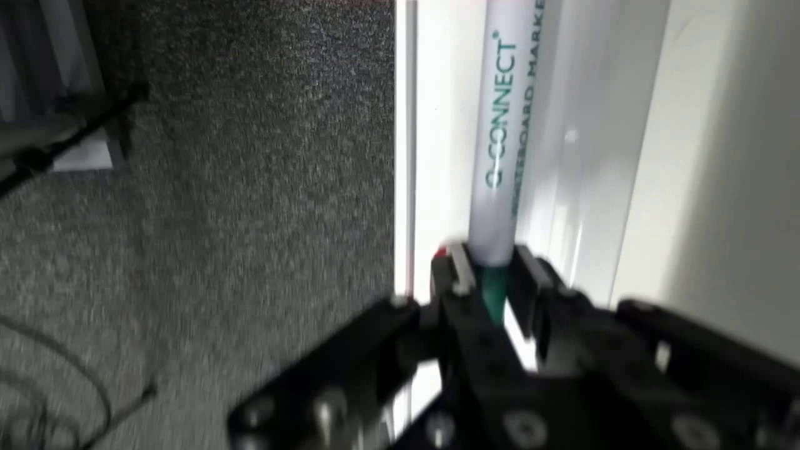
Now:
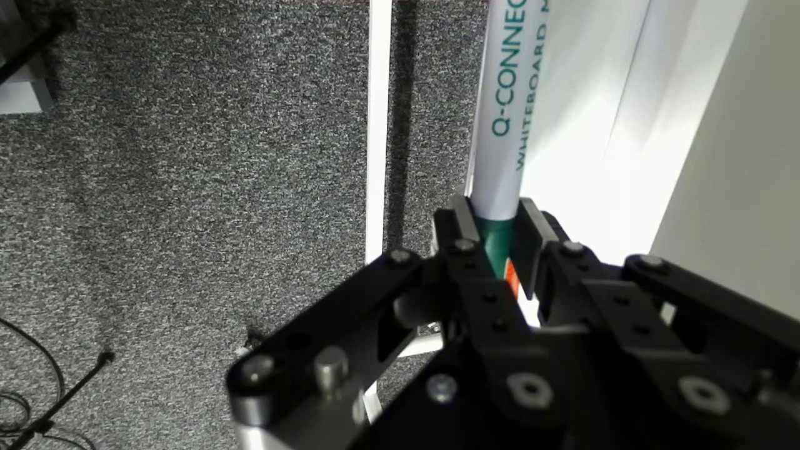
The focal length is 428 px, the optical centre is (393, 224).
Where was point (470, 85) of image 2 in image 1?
hidden
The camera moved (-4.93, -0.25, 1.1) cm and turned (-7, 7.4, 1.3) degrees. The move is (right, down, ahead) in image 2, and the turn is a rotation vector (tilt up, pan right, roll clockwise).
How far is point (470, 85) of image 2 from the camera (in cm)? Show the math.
In image 1: hidden, so can't triangulate
Estimated depth ≈ 87.5 cm
